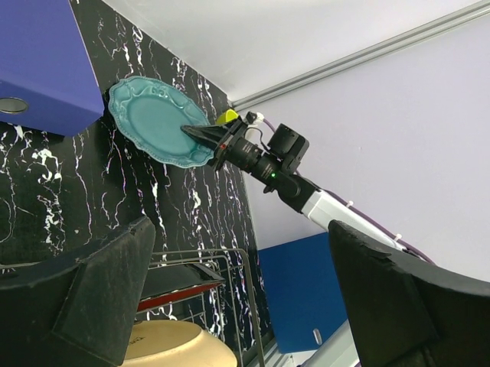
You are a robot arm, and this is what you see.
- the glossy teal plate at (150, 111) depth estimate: 0.541 m.
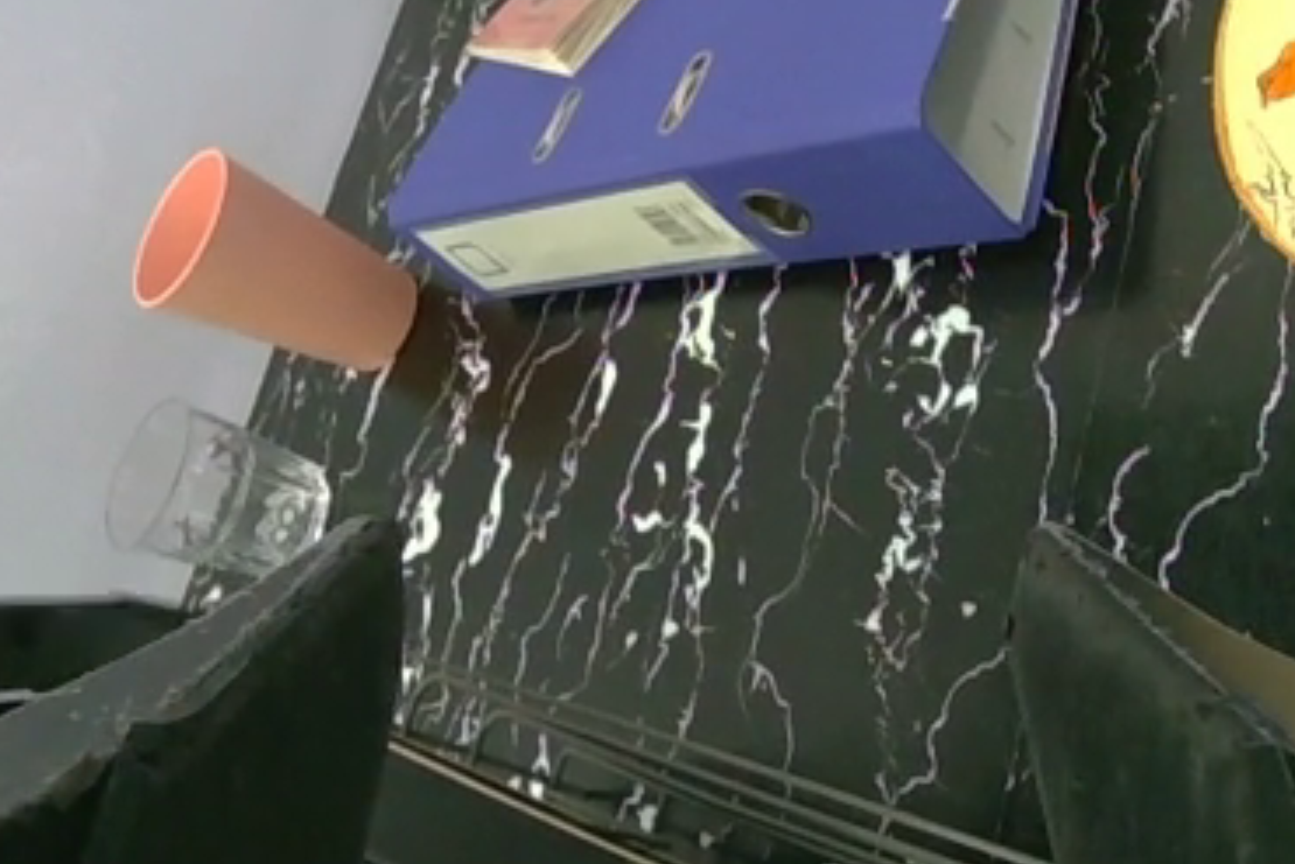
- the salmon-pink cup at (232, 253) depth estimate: 0.667 m.
